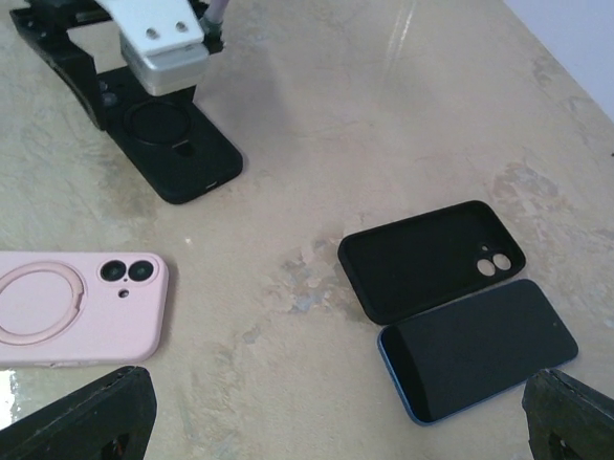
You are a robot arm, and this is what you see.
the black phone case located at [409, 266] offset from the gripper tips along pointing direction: 21.7 cm
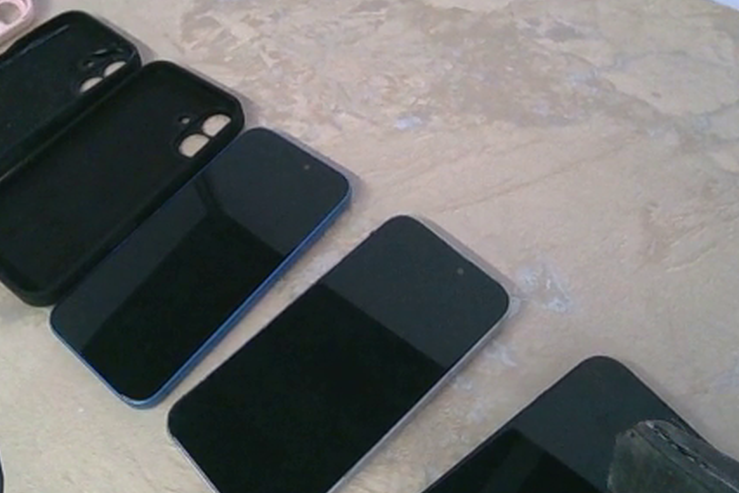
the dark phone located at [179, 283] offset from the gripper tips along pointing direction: 19.6 cm
